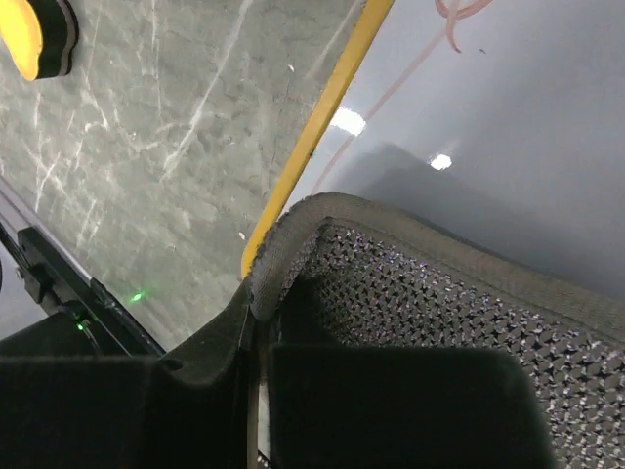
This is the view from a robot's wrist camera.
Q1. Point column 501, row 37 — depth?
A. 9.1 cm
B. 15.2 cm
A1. A

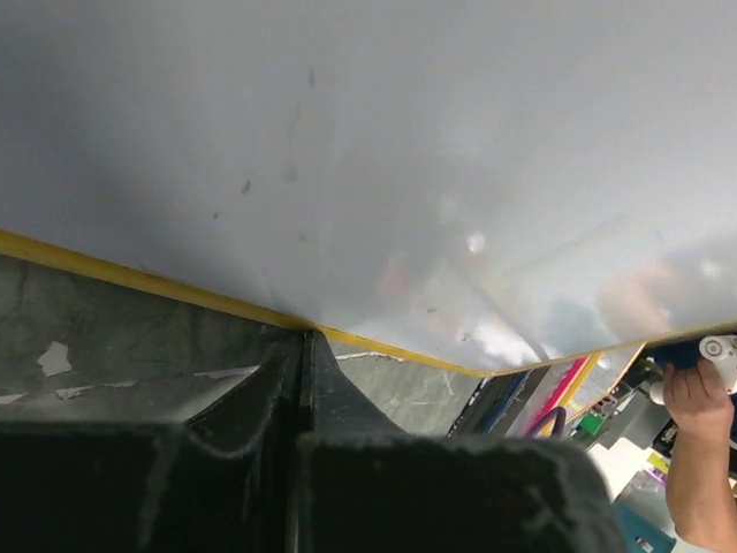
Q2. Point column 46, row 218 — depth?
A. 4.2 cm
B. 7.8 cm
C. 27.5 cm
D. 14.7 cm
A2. B

